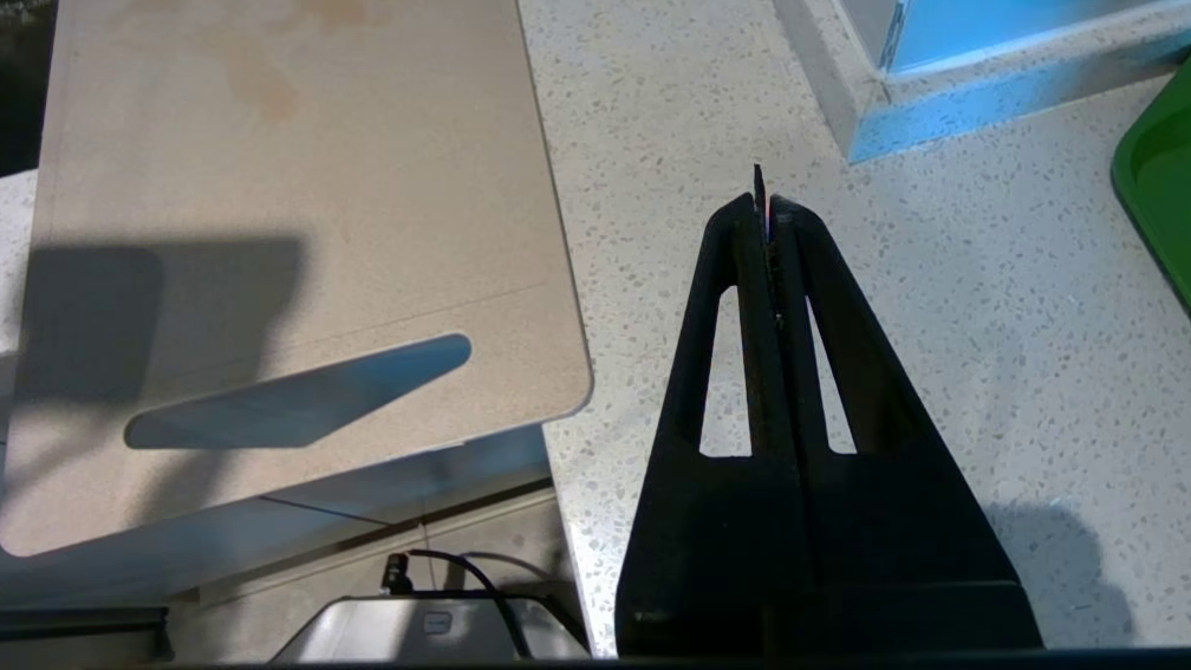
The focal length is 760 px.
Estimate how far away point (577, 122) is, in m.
0.392
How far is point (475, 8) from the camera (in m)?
0.421
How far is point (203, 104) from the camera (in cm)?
40.1
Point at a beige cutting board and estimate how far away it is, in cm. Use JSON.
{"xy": [279, 175], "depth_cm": 38.2}
